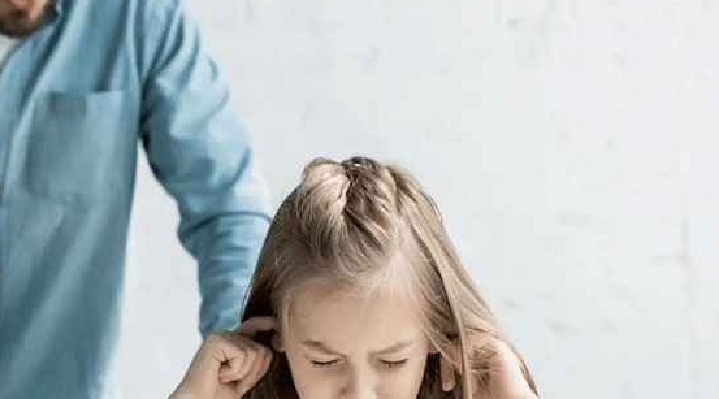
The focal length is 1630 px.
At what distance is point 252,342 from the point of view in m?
1.40

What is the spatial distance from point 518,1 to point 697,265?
2.06 ft

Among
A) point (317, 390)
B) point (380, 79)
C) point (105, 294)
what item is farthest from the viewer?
point (380, 79)

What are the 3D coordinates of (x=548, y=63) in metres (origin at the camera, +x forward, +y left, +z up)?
(3.22, -0.37, 0.27)

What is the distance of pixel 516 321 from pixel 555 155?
1.10ft

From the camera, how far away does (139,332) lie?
120 inches

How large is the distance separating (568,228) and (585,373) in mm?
284

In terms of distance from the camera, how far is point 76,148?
1.73 m

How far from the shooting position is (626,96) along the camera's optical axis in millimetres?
3235

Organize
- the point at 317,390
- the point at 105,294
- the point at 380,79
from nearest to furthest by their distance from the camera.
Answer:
1. the point at 317,390
2. the point at 105,294
3. the point at 380,79

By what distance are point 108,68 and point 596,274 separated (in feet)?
5.31

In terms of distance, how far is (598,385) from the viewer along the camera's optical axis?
125 inches

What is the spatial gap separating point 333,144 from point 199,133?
4.62 feet

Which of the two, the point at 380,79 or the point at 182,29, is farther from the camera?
the point at 380,79

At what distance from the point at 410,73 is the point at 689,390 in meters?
0.83

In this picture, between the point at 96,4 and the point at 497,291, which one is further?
the point at 497,291

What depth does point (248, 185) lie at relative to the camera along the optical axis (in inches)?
68.8

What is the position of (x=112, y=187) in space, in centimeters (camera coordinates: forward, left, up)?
(175, 27, 1)

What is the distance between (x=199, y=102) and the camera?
1768mm

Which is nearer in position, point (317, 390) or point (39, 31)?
point (317, 390)

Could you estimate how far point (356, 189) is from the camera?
56.5 inches

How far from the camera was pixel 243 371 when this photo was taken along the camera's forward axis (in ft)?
4.51

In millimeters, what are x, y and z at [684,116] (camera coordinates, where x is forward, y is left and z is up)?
(3252, -641, 164)
